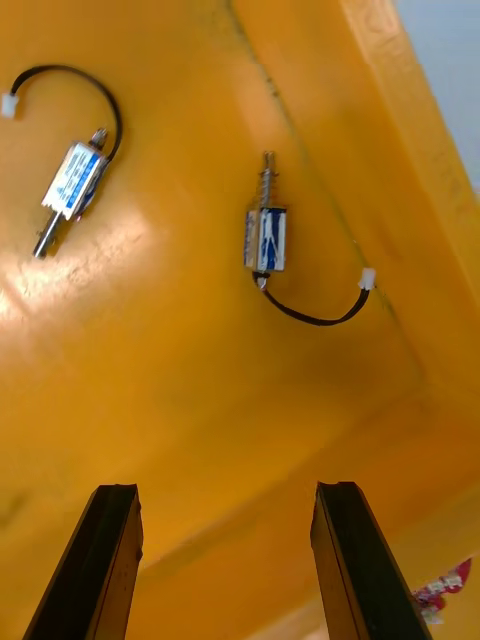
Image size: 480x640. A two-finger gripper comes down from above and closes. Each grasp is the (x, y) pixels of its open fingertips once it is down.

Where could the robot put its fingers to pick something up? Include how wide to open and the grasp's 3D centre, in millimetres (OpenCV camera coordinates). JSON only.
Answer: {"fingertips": [[38, 163], [117, 208]], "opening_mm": 37, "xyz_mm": [-66, -55, 172]}

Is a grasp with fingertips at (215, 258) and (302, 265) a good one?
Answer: Yes

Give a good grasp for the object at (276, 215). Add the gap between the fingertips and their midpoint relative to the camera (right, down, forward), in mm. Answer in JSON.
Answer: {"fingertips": [[218, 248], [301, 248]], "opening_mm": 40, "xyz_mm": [14, -30, 189]}

